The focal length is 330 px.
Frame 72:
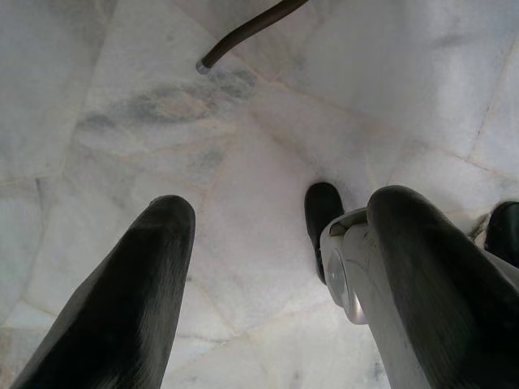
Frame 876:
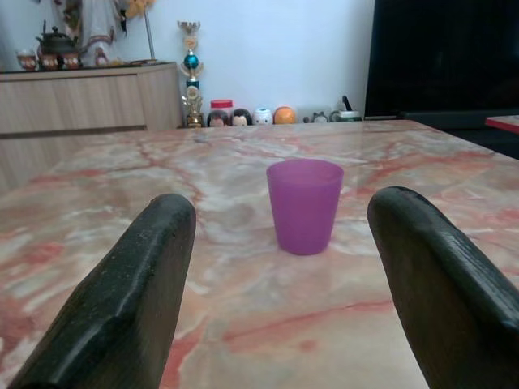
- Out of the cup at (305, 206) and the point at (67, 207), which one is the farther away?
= point at (67, 207)
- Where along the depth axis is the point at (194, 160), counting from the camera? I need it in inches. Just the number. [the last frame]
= 25.6
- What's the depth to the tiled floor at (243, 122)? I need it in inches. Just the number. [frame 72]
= 24.5
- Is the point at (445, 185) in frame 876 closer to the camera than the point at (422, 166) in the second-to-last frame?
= Yep
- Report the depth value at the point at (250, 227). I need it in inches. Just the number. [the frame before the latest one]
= 25.0
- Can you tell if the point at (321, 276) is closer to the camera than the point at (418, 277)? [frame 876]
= Nope
